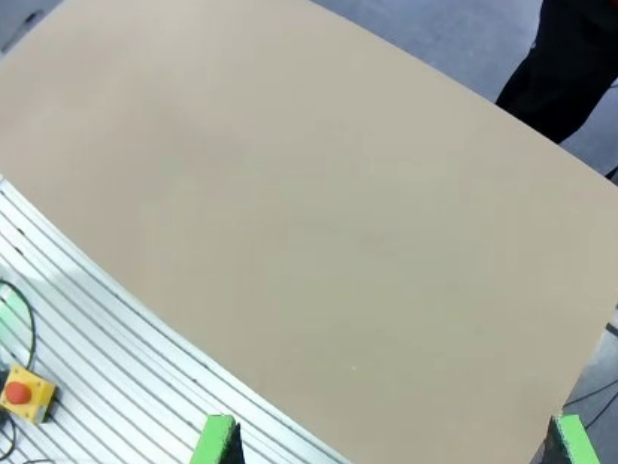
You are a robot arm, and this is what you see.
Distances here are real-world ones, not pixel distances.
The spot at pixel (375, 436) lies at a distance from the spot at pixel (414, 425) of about 0.053 metres.
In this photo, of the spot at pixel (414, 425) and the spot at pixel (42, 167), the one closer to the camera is the spot at pixel (414, 425).
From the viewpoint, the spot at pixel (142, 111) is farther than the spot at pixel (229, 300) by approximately 0.135 metres.
